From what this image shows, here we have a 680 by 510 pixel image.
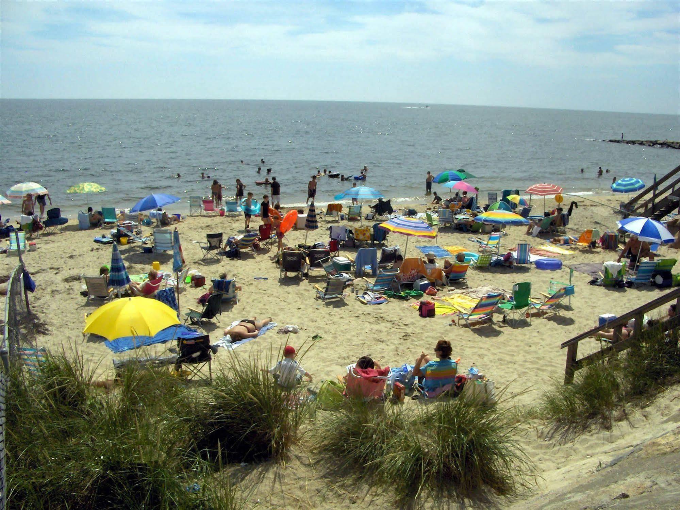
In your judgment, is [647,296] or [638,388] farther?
[647,296]

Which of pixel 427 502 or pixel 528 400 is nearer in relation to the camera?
pixel 427 502

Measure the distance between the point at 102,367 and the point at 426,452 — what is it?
5.20 metres

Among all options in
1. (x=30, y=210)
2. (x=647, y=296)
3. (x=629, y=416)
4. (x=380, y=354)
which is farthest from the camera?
(x=30, y=210)

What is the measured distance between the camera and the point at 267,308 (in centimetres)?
1009

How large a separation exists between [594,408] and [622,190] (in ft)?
56.1

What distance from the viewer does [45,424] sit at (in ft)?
13.2

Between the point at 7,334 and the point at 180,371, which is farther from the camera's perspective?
the point at 180,371

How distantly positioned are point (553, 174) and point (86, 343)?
3895cm

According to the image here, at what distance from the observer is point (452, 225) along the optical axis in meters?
17.2

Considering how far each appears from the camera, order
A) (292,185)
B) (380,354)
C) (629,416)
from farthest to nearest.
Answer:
1. (292,185)
2. (380,354)
3. (629,416)

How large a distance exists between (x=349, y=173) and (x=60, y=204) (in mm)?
19690

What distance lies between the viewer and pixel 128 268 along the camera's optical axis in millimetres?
12094

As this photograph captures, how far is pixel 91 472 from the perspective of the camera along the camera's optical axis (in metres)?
3.59

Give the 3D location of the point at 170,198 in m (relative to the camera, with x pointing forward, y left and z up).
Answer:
(14.05, 4.51, 1.49)

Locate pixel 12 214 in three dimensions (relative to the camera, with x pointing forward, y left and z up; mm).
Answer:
(21125, 13075, 1602)

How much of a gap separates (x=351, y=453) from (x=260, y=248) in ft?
32.9

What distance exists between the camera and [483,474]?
4.15 m

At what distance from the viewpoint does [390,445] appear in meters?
4.25

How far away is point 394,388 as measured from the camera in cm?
643

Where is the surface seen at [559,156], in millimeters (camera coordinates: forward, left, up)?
(55562, -22997, 10356)

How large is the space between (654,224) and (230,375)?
394 inches

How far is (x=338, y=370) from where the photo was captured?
7488mm
